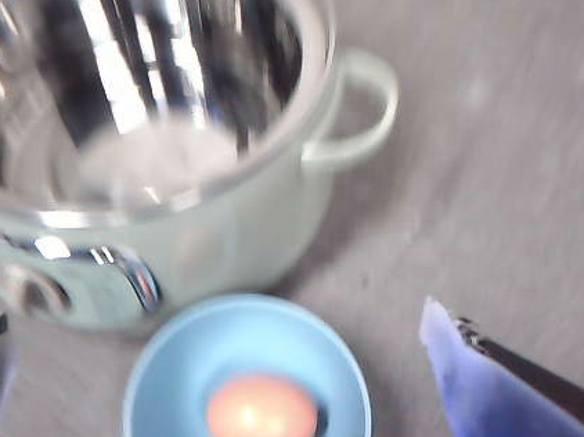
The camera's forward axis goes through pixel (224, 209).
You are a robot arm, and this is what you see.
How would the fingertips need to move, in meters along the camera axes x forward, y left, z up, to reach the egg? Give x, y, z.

(0.187, -0.019, -0.080)

